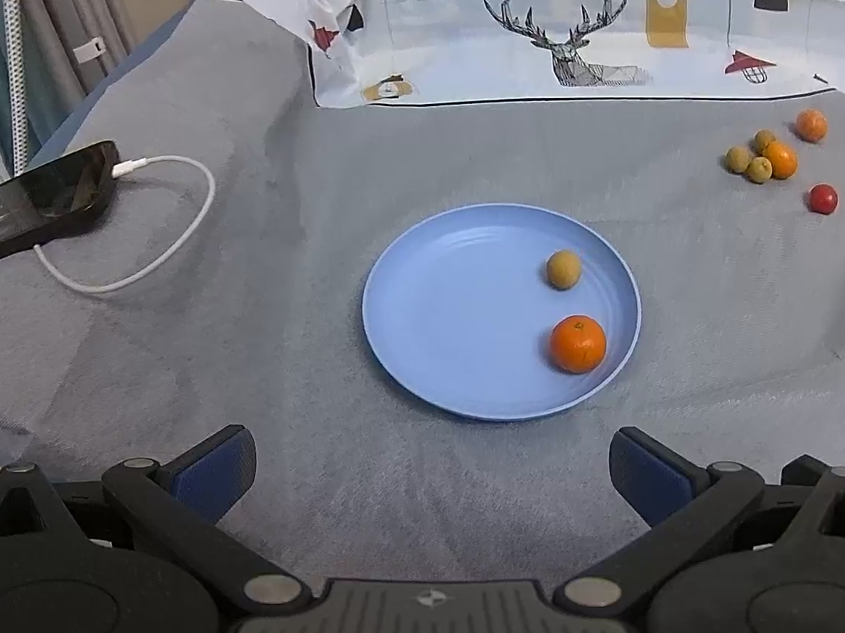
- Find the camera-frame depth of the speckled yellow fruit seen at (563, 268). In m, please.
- 0.392 m
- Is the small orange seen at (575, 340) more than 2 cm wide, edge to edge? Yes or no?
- yes
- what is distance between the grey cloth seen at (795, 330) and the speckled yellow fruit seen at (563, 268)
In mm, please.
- 193 mm
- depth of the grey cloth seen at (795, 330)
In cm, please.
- 35.3 cm
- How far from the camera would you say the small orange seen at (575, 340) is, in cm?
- 34.2 cm
